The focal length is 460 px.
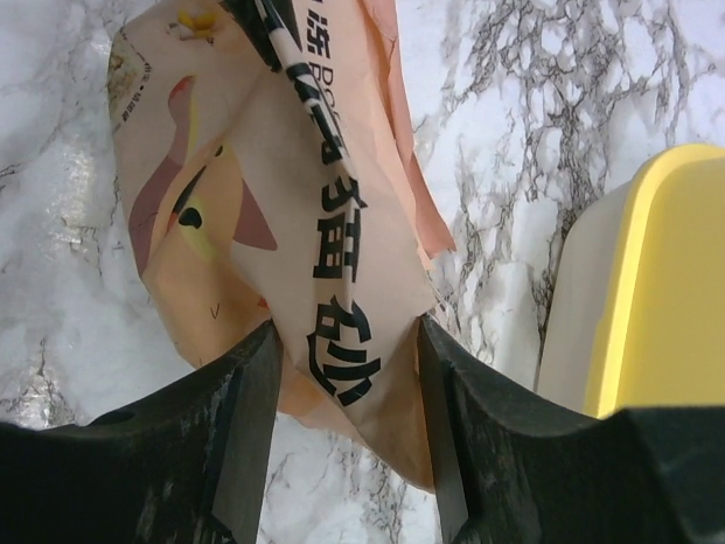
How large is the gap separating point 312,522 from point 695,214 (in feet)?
0.923

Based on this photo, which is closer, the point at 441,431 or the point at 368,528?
the point at 441,431

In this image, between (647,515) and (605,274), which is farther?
(605,274)

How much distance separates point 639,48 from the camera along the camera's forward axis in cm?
39.9

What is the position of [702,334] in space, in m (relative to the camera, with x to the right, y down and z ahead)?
(0.169, 0.031, 0.224)

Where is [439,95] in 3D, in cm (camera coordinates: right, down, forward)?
(5.5, -12.6, 32.6)

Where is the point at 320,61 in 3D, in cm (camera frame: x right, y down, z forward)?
(-1.4, -6.9, 15.0)

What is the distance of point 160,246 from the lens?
0.164 metres

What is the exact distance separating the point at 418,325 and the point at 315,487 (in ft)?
0.610

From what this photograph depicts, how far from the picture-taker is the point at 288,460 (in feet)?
0.893

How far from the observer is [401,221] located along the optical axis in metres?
0.133

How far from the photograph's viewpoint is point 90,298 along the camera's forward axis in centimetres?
24.5

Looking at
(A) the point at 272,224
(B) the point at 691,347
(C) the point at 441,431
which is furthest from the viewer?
(B) the point at 691,347

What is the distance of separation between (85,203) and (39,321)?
0.216 feet

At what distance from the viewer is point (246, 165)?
141 mm

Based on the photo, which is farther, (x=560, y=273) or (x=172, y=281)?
(x=560, y=273)

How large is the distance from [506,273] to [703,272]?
0.407 feet

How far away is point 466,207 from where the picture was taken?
1.069ft

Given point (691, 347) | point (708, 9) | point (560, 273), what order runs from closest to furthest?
point (691, 347)
point (560, 273)
point (708, 9)

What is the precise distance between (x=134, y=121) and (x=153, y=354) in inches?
4.99

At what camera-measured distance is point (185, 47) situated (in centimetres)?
17.7

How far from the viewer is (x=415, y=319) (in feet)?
0.444

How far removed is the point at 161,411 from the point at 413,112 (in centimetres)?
28.2
